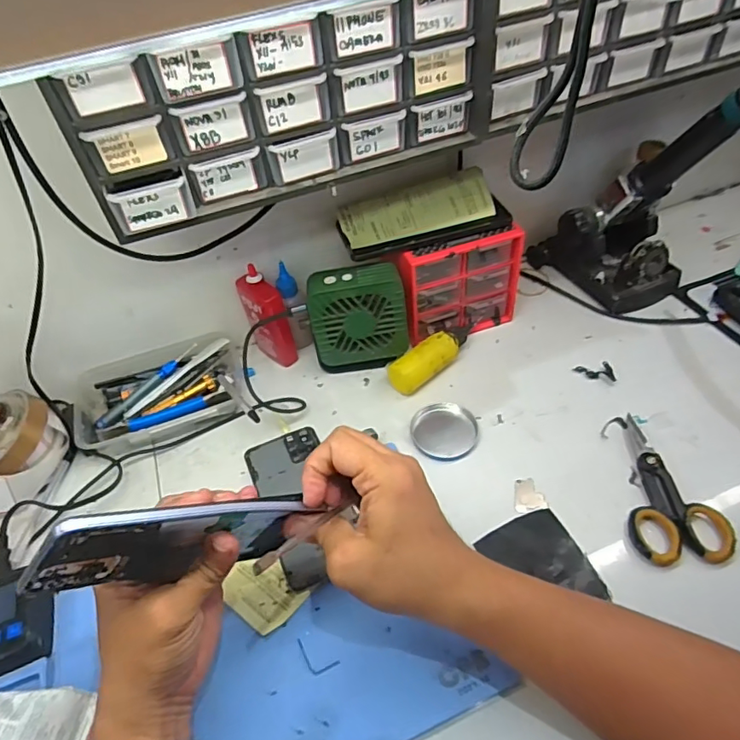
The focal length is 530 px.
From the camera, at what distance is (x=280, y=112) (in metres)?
0.363

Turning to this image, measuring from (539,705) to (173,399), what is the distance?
1.389 feet

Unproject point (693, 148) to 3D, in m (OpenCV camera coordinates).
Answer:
(0.303, -0.207, 0.499)

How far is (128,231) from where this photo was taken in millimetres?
362

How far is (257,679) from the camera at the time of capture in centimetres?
37.9

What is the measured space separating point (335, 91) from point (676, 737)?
0.440m

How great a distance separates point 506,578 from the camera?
32.6cm

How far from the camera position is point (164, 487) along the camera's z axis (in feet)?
1.660

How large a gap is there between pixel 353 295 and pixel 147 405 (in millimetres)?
242

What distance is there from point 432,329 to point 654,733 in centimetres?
41.3

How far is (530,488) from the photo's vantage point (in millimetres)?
472

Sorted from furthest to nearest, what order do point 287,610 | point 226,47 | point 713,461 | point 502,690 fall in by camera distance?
point 713,461
point 287,610
point 502,690
point 226,47

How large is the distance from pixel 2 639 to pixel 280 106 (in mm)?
425

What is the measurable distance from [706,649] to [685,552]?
0.111m

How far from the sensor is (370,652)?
383 mm

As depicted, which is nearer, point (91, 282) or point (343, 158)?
point (343, 158)

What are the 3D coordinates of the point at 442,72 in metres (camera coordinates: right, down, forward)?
(0.053, -0.216, 0.387)

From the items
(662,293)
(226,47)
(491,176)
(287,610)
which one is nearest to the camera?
(226,47)

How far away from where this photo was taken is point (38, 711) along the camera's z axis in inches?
13.82

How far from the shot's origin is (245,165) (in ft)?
1.240

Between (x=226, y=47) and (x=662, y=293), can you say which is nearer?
(x=226, y=47)

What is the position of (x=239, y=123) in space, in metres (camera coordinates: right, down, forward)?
(-0.087, -0.166, 0.358)
